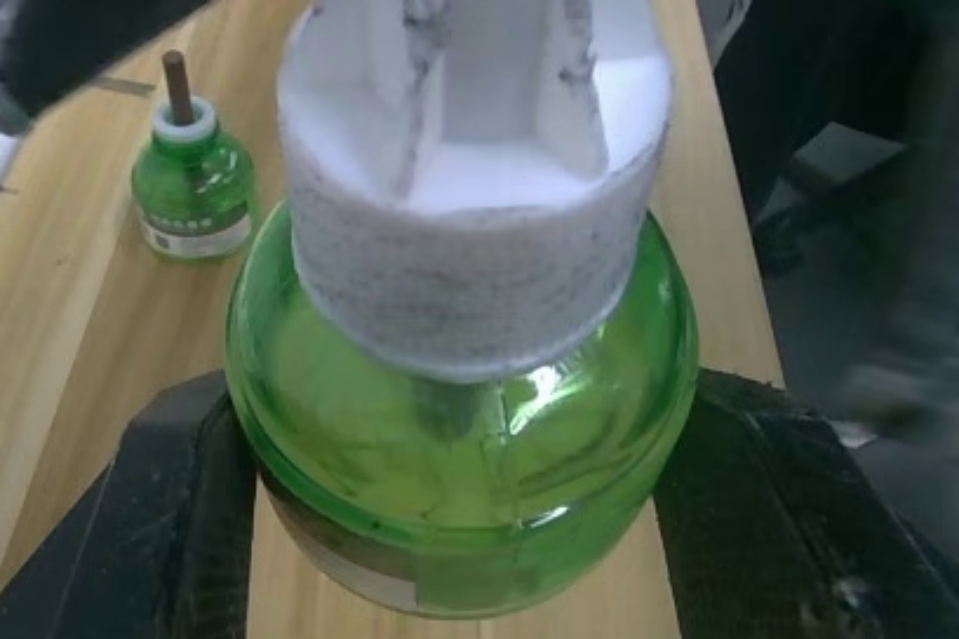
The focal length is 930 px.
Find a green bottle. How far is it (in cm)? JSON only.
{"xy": [459, 402], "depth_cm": 6.8}
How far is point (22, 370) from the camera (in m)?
0.305
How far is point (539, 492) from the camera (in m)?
0.072
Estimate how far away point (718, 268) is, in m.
0.330
